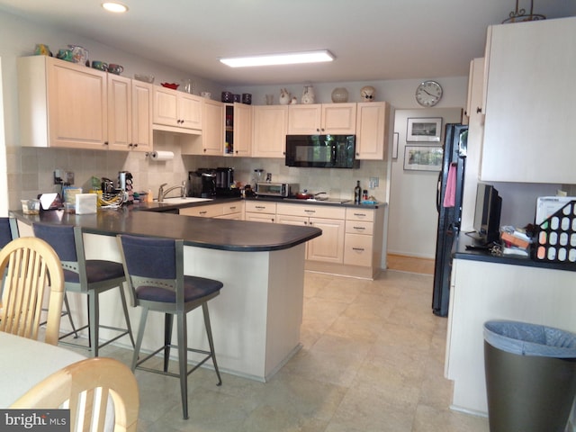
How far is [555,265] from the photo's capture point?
2.06m

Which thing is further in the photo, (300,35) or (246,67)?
(246,67)

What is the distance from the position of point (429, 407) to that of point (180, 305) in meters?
1.52

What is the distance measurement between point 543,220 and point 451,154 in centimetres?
162

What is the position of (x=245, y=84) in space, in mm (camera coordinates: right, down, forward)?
(-611, -1884, 5910)

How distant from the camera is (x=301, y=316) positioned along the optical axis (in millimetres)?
3059

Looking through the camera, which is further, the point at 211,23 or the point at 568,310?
the point at 211,23

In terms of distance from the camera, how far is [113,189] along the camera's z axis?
4055 millimetres

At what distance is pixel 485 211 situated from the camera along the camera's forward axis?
8.96 ft

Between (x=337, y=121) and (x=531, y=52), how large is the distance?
3193 mm

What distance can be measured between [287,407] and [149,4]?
9.18 feet

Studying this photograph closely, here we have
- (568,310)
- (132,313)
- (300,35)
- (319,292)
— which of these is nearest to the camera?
(568,310)

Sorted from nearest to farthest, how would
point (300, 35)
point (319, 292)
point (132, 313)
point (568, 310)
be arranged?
point (568, 310) → point (132, 313) → point (300, 35) → point (319, 292)

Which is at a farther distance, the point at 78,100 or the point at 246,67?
the point at 246,67

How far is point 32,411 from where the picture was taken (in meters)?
0.60

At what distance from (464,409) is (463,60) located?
338 cm

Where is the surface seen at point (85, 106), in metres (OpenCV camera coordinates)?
(-1.71, -0.93, 3.51)

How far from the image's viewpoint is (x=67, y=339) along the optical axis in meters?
3.07

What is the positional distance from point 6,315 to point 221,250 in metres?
1.13

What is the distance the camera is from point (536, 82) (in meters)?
2.17

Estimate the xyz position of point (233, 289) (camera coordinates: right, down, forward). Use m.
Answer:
(-0.34, 0.46, 2.60)

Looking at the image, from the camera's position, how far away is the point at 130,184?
14.1 feet

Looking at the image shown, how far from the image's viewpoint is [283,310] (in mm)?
2730
